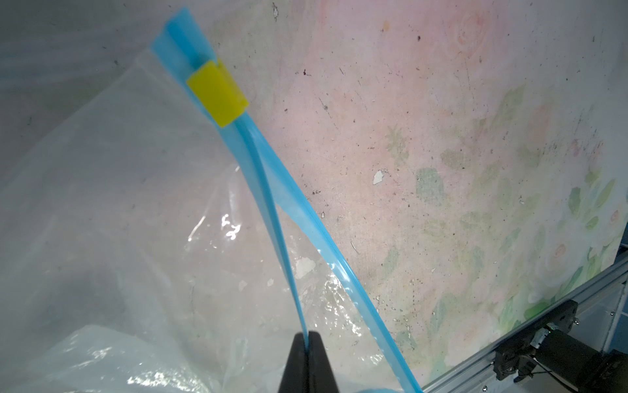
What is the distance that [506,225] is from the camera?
0.28 meters

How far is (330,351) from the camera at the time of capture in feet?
0.77

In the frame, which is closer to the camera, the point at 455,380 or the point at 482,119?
the point at 482,119

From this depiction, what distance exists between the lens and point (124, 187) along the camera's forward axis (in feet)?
0.45

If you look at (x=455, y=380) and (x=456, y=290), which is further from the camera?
(x=455, y=380)

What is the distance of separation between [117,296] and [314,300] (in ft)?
0.50

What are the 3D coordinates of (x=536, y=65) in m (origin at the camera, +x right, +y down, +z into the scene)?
(0.235, -0.143, 0.225)

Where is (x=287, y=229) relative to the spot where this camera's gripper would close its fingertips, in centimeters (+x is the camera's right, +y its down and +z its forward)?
(-1.5, -3.9, 8.6)

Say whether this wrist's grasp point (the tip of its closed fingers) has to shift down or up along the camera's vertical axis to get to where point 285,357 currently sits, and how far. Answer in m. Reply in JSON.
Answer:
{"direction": "down", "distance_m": 0.079}

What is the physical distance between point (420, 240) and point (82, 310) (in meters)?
0.29

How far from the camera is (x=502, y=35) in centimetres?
20.2

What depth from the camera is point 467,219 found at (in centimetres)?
25.3

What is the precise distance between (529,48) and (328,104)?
22.1cm

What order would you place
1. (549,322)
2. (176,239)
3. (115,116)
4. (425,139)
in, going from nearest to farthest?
(115,116) < (176,239) < (425,139) < (549,322)

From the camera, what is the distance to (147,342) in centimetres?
16.6

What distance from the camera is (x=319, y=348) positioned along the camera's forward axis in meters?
0.08

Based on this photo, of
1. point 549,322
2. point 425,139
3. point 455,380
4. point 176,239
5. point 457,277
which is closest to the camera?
point 176,239

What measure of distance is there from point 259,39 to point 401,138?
133mm

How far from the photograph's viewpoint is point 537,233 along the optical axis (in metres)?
0.31

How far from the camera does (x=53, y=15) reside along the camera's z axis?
0.11 m

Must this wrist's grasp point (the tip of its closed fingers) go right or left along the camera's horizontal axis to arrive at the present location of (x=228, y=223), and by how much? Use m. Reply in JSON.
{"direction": "left", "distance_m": 0.057}

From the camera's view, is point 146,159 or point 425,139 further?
point 425,139

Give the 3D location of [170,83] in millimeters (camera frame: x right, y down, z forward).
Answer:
(-80, -72, 130)

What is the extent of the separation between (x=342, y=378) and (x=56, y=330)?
10.08 inches

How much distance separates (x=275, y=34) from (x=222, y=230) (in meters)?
0.13

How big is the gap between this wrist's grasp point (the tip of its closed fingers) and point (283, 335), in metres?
0.13

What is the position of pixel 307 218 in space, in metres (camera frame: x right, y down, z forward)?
(0.002, 0.004, 0.184)
